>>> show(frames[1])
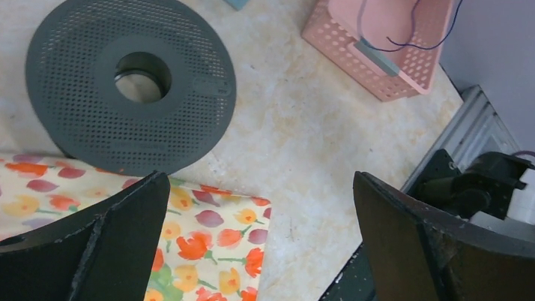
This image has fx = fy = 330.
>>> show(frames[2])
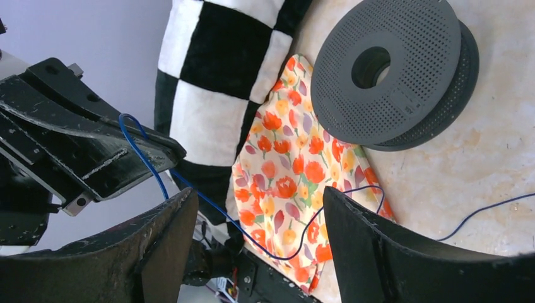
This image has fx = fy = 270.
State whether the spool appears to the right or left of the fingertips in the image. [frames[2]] Right.
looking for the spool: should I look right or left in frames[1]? Left.
